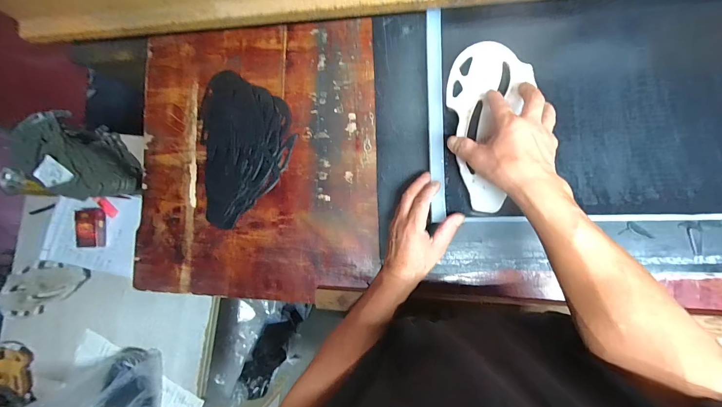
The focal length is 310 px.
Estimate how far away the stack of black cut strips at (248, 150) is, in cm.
56.3
